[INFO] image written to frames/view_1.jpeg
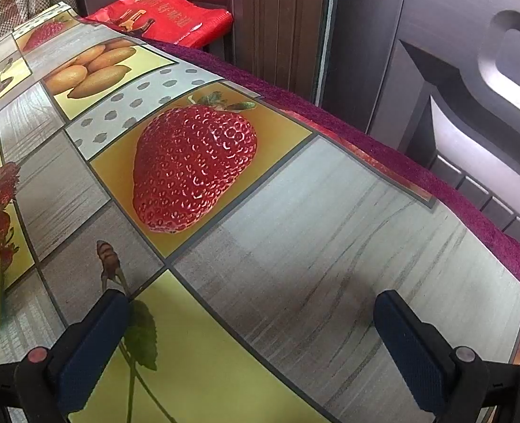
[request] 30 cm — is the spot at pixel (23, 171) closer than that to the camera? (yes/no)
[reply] Yes.
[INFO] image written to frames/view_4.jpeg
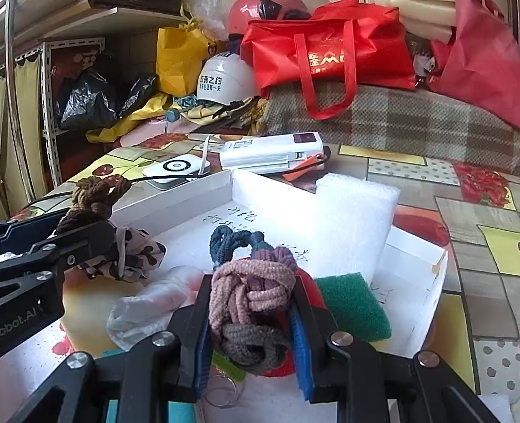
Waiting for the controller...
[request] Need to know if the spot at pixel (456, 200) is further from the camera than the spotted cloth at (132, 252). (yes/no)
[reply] Yes.
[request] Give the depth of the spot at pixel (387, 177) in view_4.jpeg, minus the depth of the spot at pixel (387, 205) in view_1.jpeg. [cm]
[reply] 29.0
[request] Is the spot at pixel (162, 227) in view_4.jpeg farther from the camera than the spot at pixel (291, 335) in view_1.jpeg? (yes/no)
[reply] Yes.
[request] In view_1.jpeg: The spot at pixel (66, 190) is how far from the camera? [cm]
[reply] 13.6
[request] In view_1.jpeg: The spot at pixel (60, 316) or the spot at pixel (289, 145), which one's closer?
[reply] spot at pixel (60, 316)
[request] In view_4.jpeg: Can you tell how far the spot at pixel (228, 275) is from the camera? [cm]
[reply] 9.5
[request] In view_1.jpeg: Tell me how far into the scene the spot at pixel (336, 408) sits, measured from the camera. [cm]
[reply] 8.6
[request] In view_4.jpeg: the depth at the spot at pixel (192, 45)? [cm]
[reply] 75.9
